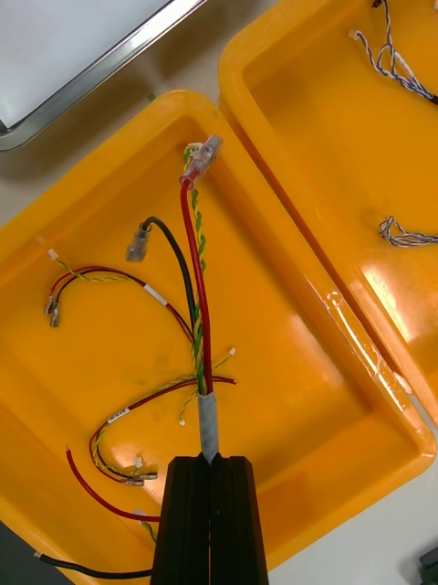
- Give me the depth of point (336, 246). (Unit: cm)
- Roughly 24.2 centimeters
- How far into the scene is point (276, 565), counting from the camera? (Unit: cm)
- Roughly 29.9 centimeters
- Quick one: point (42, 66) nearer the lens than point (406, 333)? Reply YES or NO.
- YES
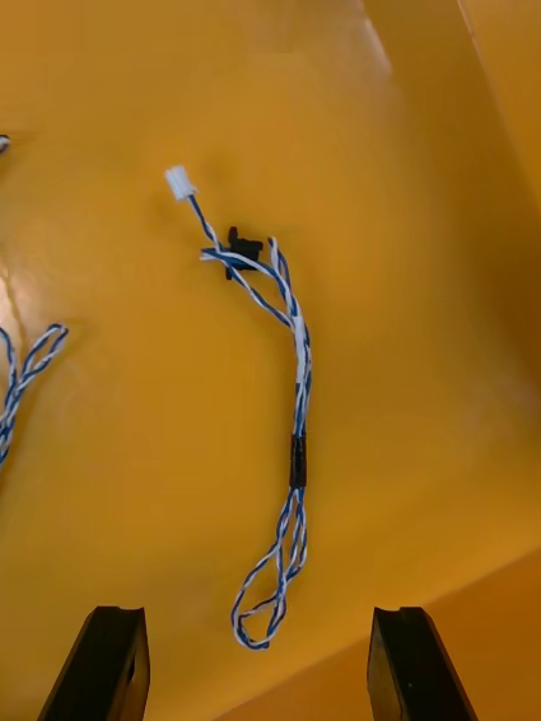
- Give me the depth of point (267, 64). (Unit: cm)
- Roughly 14.0 centimeters
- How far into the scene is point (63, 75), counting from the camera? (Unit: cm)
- Roughly 13.7 centimeters
